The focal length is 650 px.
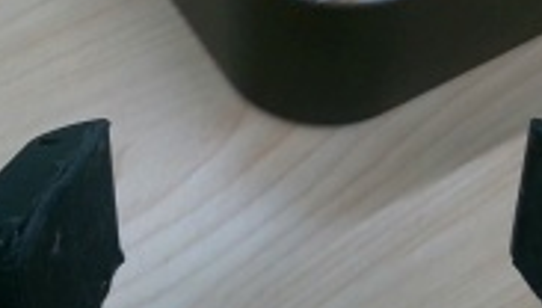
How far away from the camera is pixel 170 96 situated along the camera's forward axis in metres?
0.244

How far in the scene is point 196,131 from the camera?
0.236 meters

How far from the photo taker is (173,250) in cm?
21.0

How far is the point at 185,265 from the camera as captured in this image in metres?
0.207

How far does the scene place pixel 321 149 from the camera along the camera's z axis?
9.15 inches

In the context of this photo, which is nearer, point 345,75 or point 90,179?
point 90,179

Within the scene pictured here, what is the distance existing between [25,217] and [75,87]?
7.00 inches

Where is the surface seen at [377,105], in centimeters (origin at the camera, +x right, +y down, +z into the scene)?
(3.9, -1.7, 23.4)

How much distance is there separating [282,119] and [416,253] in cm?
6.9

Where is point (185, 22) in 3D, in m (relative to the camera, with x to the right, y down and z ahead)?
(-0.035, -0.053, 0.264)

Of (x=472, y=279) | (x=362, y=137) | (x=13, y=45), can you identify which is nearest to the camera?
(x=472, y=279)

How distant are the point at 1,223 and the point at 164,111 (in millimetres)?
167

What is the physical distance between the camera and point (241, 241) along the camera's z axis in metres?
0.212

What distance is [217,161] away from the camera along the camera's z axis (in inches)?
9.02

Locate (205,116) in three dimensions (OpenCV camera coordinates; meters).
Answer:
(-0.024, -0.013, 0.239)

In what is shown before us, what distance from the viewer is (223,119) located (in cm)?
23.9

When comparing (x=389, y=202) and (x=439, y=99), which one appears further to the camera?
(x=439, y=99)

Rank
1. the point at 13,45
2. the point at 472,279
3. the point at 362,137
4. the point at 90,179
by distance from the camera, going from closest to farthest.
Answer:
the point at 90,179
the point at 472,279
the point at 362,137
the point at 13,45

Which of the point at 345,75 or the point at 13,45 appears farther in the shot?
the point at 13,45

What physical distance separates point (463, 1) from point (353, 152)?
0.206 ft

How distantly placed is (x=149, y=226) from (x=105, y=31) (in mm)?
91

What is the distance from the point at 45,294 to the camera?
0.078 m
